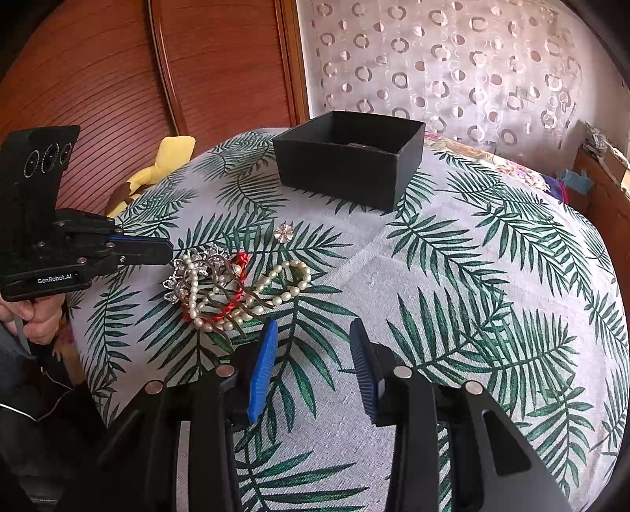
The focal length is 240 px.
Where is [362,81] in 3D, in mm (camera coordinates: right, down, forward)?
(417, -1591, 1623)

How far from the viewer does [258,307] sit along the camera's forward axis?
15.4 centimetres

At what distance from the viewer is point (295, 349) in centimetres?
13.5

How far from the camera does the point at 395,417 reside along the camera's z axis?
0.207ft

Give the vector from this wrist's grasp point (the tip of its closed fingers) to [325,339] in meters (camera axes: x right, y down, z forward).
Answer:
(0.005, 0.006, 0.008)

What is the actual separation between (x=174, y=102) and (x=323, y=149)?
2.813 feet

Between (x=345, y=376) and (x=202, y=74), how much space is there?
110.1cm

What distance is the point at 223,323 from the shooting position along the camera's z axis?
0.486 ft

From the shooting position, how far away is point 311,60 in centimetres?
164.5

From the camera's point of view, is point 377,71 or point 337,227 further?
point 377,71

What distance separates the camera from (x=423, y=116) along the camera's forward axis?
62.07 inches

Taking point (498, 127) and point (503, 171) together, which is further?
point (498, 127)

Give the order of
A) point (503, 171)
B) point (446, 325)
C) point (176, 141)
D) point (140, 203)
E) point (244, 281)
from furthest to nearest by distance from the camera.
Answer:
point (503, 171) → point (176, 141) → point (140, 203) → point (244, 281) → point (446, 325)

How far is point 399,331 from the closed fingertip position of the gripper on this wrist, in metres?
0.050

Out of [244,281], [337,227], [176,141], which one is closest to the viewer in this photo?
[244,281]

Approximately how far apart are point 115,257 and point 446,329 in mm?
221

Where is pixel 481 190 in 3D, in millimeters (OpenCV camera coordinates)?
(197, -89, 225)

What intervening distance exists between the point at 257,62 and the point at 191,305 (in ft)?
4.107

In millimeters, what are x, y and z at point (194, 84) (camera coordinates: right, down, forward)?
(-472, -714, 670)

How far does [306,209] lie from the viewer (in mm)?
224

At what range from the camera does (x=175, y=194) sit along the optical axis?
0.980 ft

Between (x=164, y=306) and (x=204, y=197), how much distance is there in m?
0.161

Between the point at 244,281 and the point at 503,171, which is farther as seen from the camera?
the point at 503,171

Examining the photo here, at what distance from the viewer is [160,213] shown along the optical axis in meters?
0.267

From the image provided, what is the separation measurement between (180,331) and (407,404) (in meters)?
0.151

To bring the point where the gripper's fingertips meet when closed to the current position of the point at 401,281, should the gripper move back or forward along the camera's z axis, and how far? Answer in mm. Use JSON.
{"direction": "forward", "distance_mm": 29}

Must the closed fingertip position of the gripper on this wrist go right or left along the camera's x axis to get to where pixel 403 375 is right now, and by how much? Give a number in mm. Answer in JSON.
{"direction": "right", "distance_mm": 30}
